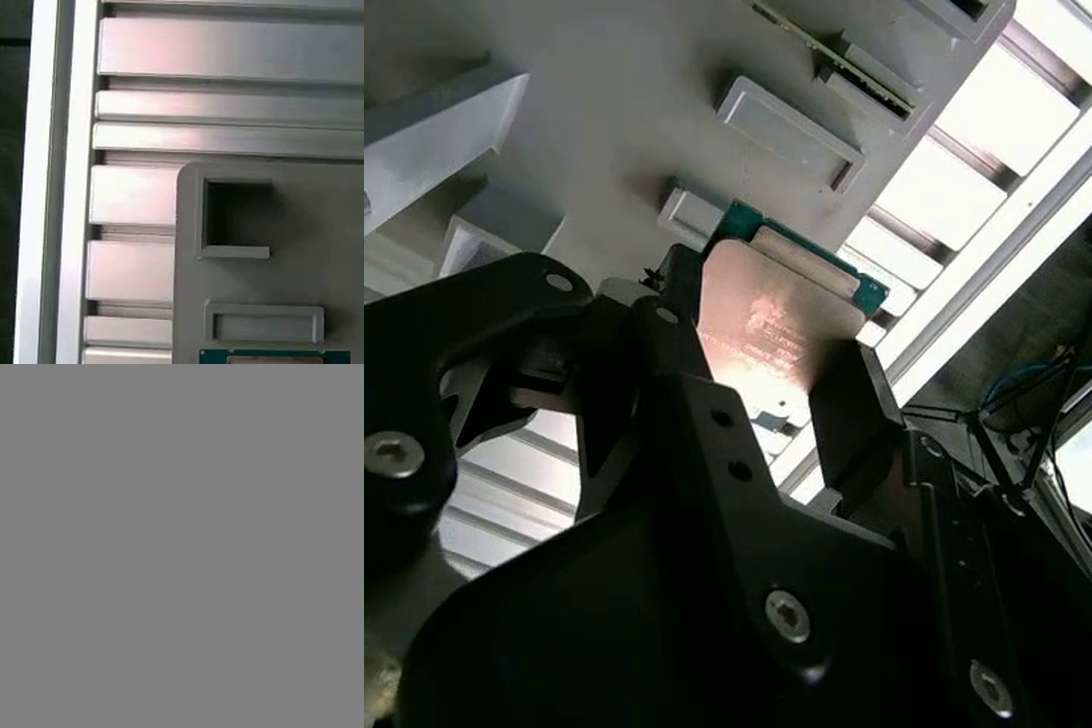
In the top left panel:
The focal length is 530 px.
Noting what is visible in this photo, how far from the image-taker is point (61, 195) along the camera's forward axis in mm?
293

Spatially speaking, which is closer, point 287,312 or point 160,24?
point 287,312

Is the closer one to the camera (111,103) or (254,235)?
(254,235)

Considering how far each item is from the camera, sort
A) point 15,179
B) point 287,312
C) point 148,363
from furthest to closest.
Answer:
point 15,179 > point 148,363 > point 287,312

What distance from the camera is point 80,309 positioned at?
0.924 ft

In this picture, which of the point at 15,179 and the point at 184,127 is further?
the point at 15,179

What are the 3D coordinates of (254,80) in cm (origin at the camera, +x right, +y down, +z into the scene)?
(3.8, -5.3, 28.1)

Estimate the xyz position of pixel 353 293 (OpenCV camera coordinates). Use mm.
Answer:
(87, 57, 257)

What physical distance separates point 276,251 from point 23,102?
102.4 cm

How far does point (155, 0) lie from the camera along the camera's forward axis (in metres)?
0.293

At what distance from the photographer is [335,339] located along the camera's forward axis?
0.839 ft

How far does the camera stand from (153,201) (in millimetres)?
282

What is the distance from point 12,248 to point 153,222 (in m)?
0.949

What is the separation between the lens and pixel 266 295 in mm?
263

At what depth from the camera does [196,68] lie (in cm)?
28.6

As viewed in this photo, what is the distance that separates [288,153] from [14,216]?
98.5cm

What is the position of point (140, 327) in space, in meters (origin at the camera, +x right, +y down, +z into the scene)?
(-0.021, 0.076, 0.276)

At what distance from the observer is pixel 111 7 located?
300 mm

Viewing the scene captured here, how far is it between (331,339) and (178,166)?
0.392ft

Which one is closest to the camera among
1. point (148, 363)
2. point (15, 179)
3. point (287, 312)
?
point (287, 312)

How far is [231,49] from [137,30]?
0.051 meters

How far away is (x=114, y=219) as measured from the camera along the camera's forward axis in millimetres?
284

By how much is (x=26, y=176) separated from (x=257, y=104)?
0.129 metres
